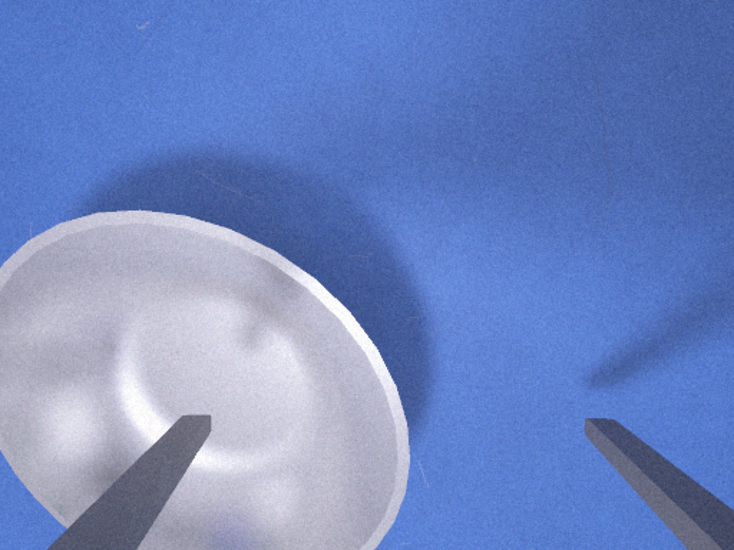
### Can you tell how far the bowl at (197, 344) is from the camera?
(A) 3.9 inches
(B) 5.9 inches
B

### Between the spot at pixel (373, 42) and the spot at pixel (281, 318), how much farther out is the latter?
1.1 inches

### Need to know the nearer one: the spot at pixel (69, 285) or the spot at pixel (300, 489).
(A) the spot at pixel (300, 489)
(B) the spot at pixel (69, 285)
B

